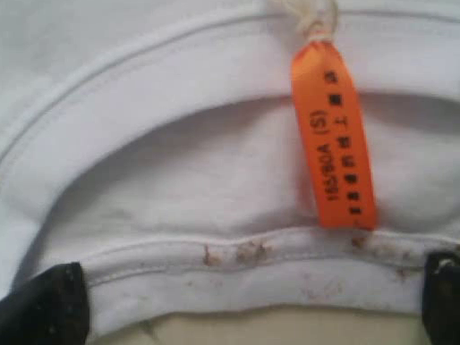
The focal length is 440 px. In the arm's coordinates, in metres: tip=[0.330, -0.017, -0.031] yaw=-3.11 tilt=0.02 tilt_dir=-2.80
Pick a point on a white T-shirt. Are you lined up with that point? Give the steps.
White T-shirt: pixel (133, 149)
Going straight down, the gripper lands at: (256, 293)
Gap right in the picture ≈ -0.029 m
Gap up in the picture ≈ 0.043 m
Picture right, in the arm's axes = (cos(yaw), sin(yaw)) = (cos(-3.11), sin(-3.11)) = (-1.000, -0.032)
Picture up, in the arm's axes = (-sin(yaw), cos(yaw)) = (0.032, -1.000)
Move = gap right × picture right + gap up × picture up = -0.029 × (-1.000, -0.032) + 0.043 × (0.032, -1.000) = (0.030, -0.042) m
Goal = tip + move = (0.330, -0.017) + (0.030, -0.042) = (0.360, -0.059) m
Distance to move = √(0.030² + (-0.042)²) = 0.052 m
Lined up (within 0.02 m)? 0.052 ≥ 0.02, so no
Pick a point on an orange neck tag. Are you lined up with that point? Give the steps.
Orange neck tag: pixel (325, 94)
Going straight down, the gripper lands at: (256, 293)
Gap right in the picture ≈ 0.013 m
Gap up in the picture ≈ 0.057 m
Picture right, in the arm's axes = (cos(yaw), sin(yaw)) = (cos(-3.11), sin(-3.11)) = (-1.000, -0.032)
Picture up, in the arm's axes = (-sin(yaw), cos(yaw)) = (0.032, -1.000)
Move = gap right × picture right + gap up × picture up = 0.013 × (-1.000, -0.032) + 0.057 × (0.032, -1.000) = (-0.011, -0.057) m
Goal = tip + move = (0.330, -0.017) + (-0.011, -0.057) = (0.319, -0.074) m
Distance to move = √((-0.011)² + (-0.057)²) = 0.058 m
Lined up (within 0.02 m)? 0.058 ≥ 0.02, so no
